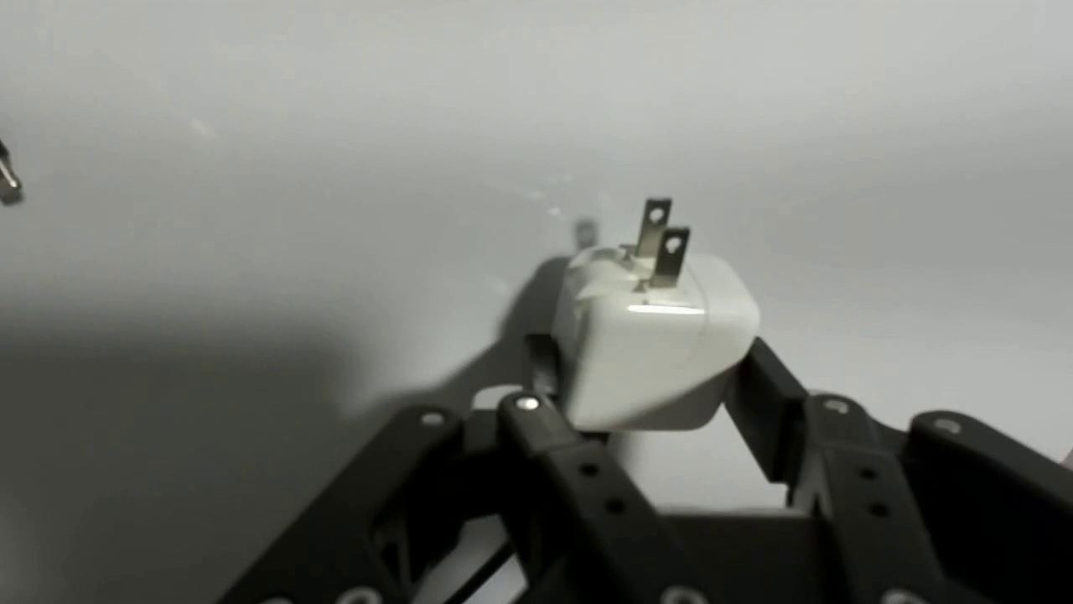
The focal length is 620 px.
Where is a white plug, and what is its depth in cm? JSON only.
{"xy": [662, 353], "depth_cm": 14.1}
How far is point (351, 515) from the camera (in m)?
0.091
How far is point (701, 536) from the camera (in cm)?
9.0
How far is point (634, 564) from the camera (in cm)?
7.4
